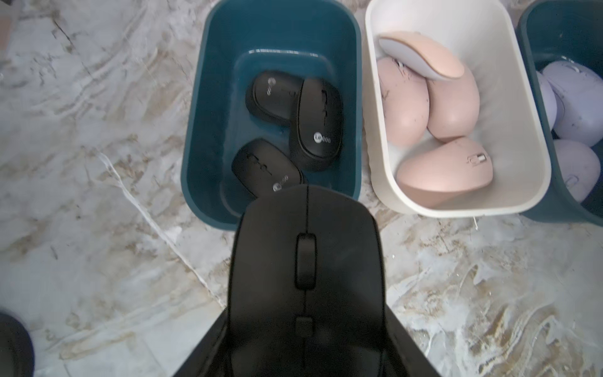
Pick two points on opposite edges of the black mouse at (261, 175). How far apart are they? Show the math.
Physical size ~ 5.2 cm
Edges: (247, 189), (284, 154)
Apparent size = sqrt((284 - 247)**2 + (189 - 154)**2) = 51 px
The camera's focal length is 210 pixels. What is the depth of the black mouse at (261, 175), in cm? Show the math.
Depth = focal length * physical size / apparent size = 210 * 5.2 / 51 = 21.4 cm
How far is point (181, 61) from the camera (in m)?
0.27
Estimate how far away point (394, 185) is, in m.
0.18
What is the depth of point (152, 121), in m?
0.26
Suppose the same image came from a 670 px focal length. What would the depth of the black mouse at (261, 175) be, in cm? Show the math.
Depth = focal length * physical size / apparent size = 670 * 5.2 / 51 = 68.3 cm
